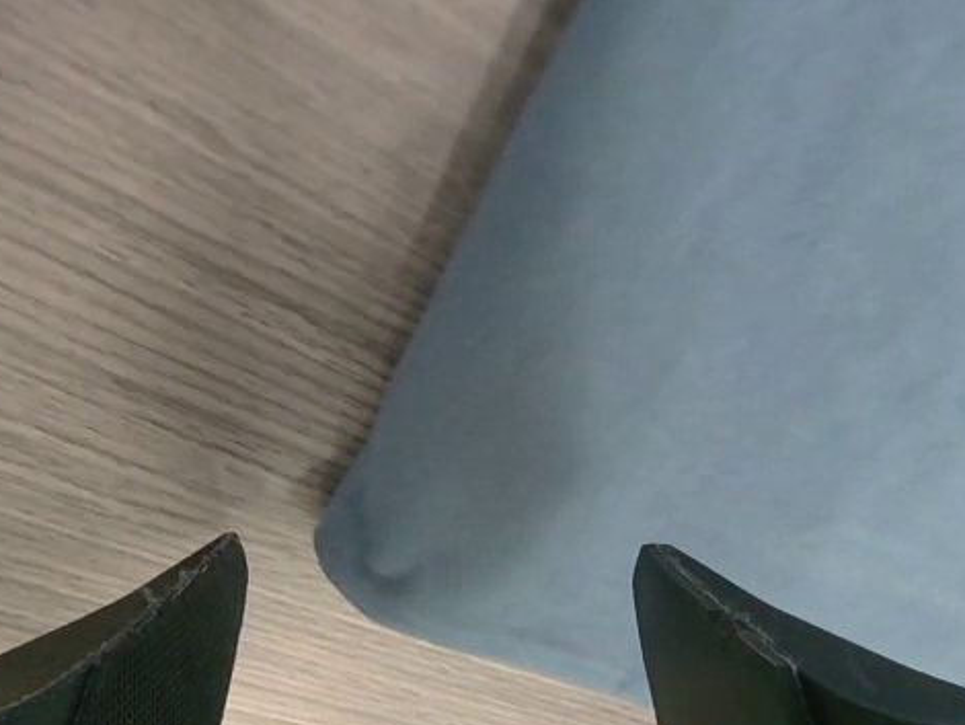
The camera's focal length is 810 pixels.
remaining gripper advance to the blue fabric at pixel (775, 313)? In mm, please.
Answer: Around 53 millimeters.
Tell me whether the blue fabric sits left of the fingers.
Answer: Nope.
